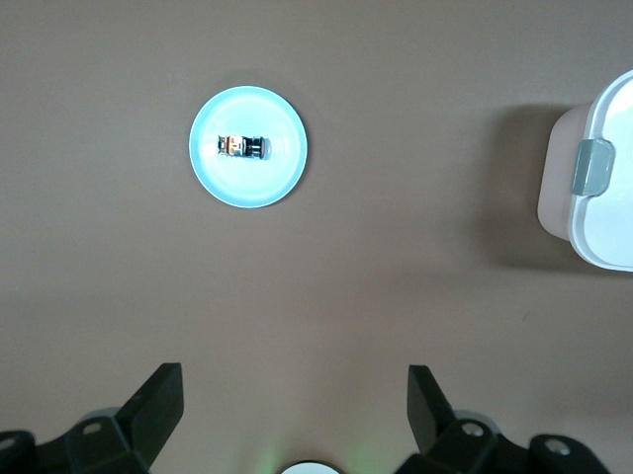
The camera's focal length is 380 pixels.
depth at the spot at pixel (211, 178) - 609 mm
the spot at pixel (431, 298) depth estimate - 638 mm
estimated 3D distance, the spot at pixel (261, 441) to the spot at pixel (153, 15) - 739 mm
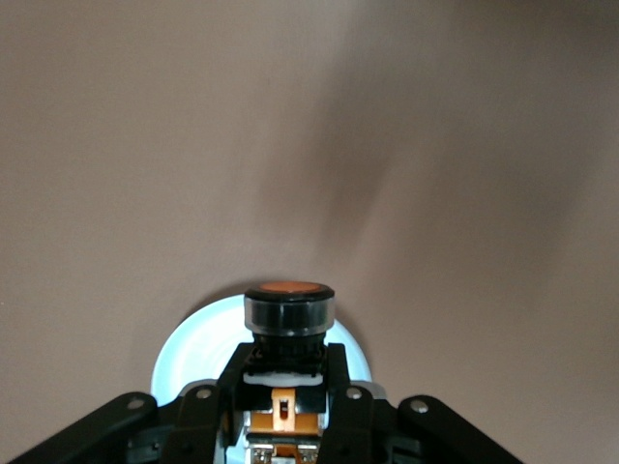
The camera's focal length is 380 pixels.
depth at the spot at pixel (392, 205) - 310 mm
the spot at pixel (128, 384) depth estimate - 330 mm
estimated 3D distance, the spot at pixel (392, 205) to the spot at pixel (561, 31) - 187 mm
